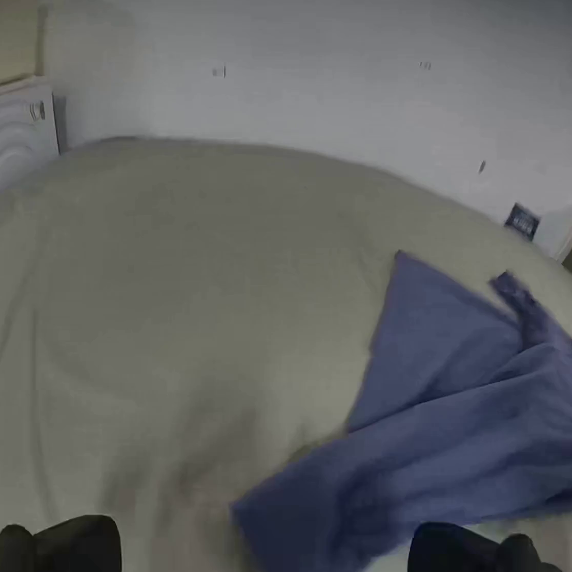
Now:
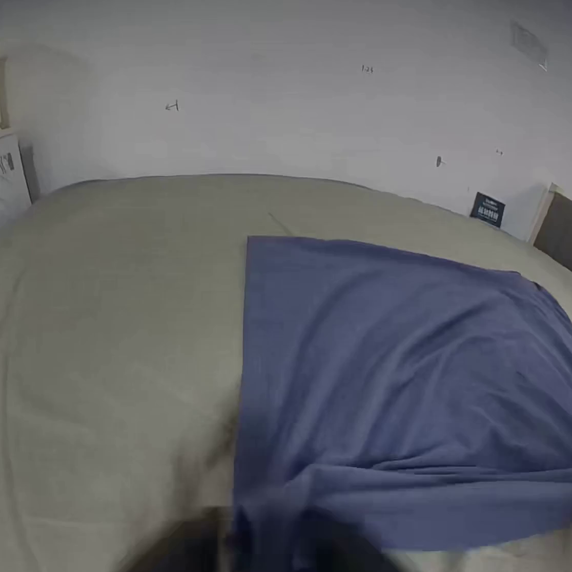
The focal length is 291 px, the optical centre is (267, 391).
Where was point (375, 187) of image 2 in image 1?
[415, 181]
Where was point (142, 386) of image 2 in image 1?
[194, 359]
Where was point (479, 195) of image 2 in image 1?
[516, 206]
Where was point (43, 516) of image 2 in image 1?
[75, 495]
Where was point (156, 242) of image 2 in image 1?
[202, 206]
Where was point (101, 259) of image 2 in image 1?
[141, 216]
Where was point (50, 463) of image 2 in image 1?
[84, 435]
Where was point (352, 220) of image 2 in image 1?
[398, 213]
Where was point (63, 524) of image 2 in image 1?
[98, 506]
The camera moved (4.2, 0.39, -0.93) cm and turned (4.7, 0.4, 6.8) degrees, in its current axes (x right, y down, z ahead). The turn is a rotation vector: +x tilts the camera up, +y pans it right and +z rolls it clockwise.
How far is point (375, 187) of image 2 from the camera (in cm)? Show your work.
In image 1: (415, 181)
Lens distortion: too large to triangulate
Estimated depth: about 86.7 cm
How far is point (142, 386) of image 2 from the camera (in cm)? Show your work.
In image 1: (194, 359)
Lens distortion: too large to triangulate
Estimated depth: about 21.4 cm
